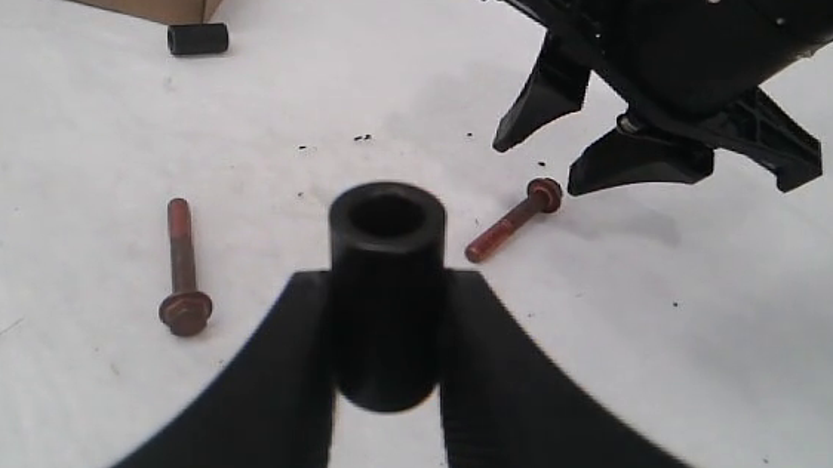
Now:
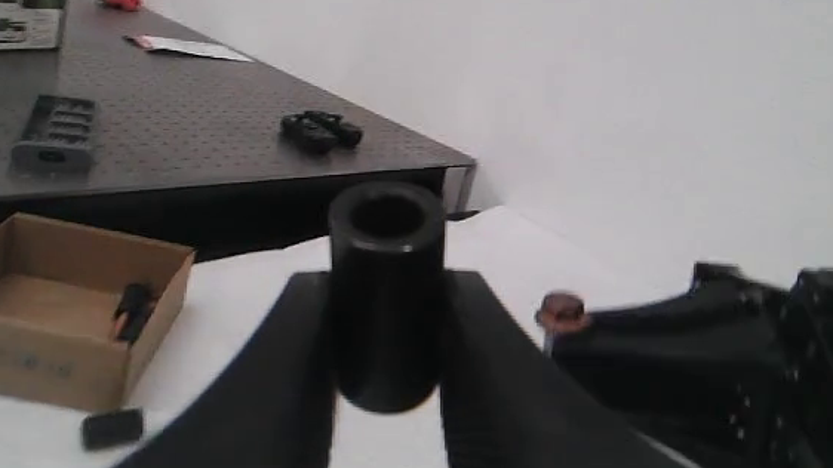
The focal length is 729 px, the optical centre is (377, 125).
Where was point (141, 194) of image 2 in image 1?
out of view
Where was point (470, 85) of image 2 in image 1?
out of view
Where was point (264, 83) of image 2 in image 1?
out of view
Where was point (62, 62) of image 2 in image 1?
out of view
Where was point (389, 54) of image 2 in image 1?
out of view
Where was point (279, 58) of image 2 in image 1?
out of view
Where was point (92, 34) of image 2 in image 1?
out of view
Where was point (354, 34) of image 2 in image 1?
out of view
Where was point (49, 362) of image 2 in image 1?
out of view
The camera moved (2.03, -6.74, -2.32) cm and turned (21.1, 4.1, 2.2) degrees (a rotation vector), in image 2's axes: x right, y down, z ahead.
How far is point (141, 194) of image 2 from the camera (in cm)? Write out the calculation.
In image 1: out of view, so can't triangulate
Depth by eye ≈ 65.5 cm
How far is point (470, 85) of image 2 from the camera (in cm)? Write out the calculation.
In image 1: out of view, so can't triangulate
Depth by eye ≈ 98.6 cm
